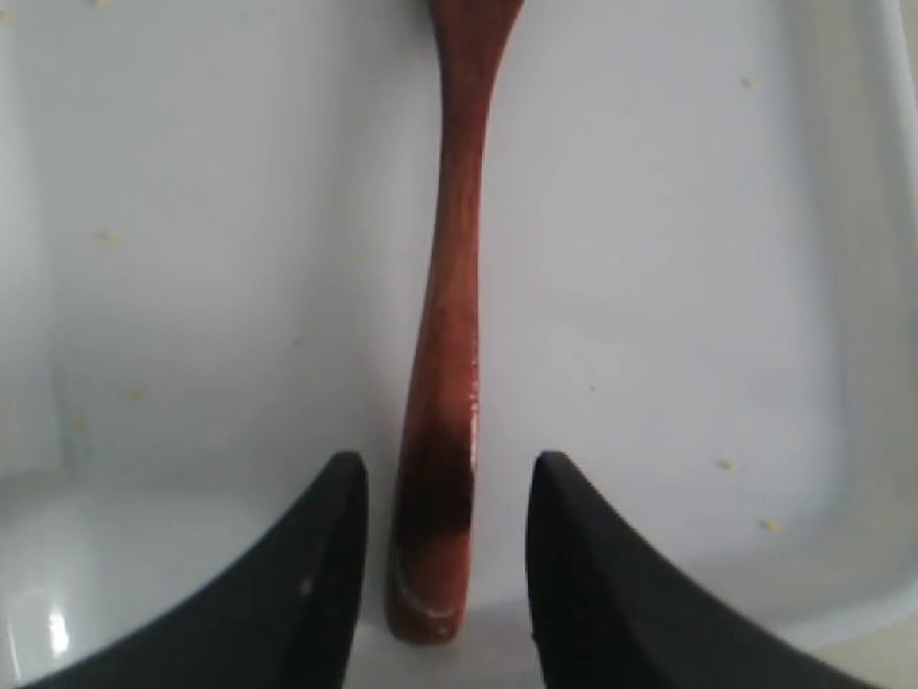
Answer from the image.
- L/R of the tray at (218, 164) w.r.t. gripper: Left
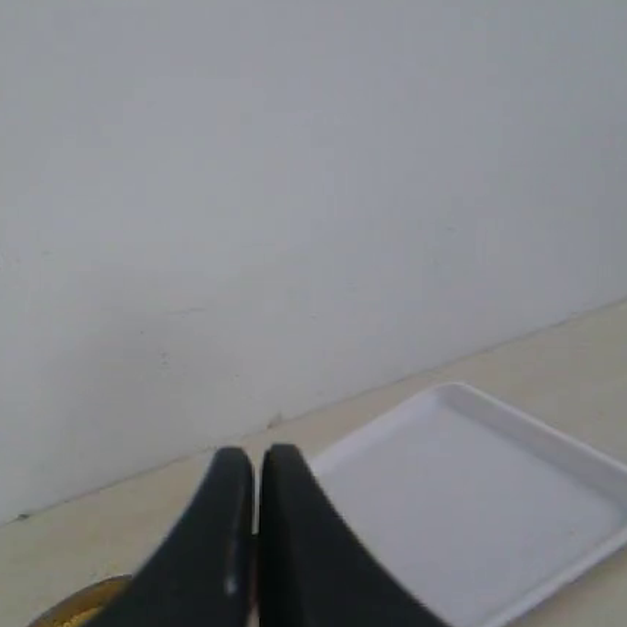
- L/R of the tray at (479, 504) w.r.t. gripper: Right
